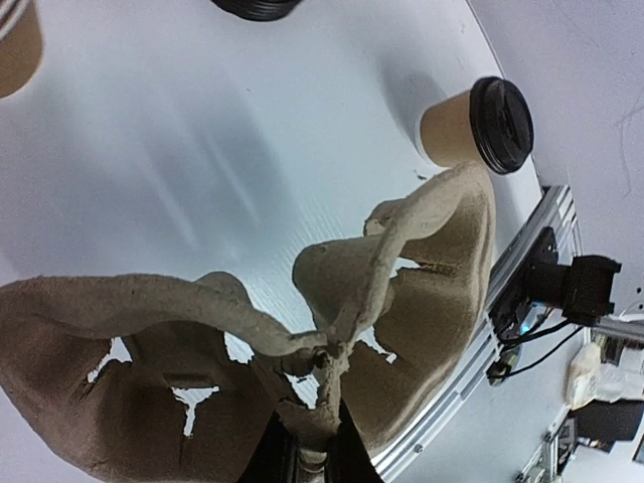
Answer this for the image: the spot at (412, 376) closer to the camera than the spot at (18, 201)?
Yes.
Answer this for the image: the spot at (257, 325) closer to the camera than the spot at (538, 56)?
Yes.
Answer this for the image: the spot at (554, 130) closer to the camera than the spot at (260, 103)?
No.
I'd like the distance from the camera to the spot at (126, 250). Use millimeters. A rough figure will do.
213
Q: distance between the spot at (538, 56) and the spot at (412, 376)? Use millimeters. A rough figure will do.
489
Please determine how far apart the spot at (126, 250) and the spot at (554, 130) are. Use millimeters. A rough figure will do.
576
